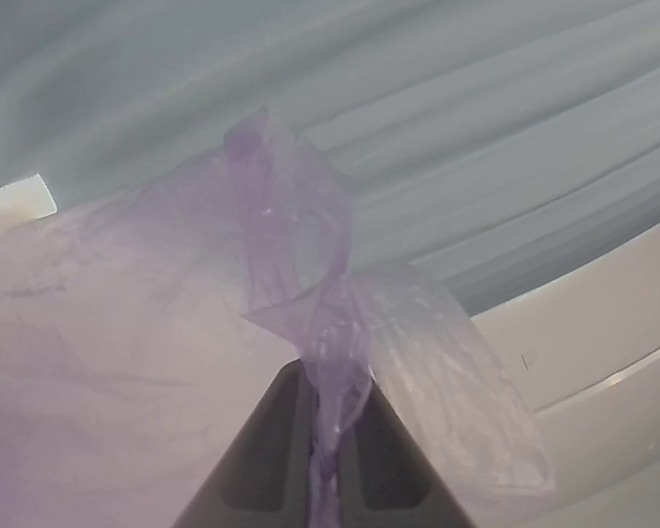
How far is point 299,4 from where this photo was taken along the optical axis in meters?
0.349

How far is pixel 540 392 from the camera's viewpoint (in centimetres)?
177.0

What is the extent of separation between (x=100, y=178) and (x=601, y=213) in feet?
4.880

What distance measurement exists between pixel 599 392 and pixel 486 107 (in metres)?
1.752

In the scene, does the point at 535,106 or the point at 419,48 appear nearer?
the point at 419,48

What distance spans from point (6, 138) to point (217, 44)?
1.183 feet

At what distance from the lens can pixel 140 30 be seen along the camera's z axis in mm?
363

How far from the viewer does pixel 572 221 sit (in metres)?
1.125

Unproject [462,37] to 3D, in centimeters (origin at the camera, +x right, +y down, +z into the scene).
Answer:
(20.1, -32.2, 47.1)

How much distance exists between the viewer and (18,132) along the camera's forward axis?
41.7cm

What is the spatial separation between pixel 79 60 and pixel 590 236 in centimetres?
171.3

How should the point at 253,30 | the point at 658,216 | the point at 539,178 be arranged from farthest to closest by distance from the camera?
the point at 658,216
the point at 539,178
the point at 253,30

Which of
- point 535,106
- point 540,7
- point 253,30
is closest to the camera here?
point 253,30

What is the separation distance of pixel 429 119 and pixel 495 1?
0.788 ft

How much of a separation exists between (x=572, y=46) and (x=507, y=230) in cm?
62.6

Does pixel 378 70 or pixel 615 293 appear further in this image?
pixel 615 293

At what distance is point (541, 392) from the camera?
1767mm

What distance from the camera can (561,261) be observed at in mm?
1565

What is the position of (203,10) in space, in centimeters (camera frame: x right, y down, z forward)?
(-14.7, -28.4, 35.3)

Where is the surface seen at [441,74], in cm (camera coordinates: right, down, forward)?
(16.8, -27.1, 49.6)

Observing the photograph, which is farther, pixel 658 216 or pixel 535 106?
pixel 658 216

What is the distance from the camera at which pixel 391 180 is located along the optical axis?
2.256 feet

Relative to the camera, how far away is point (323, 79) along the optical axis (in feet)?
1.660
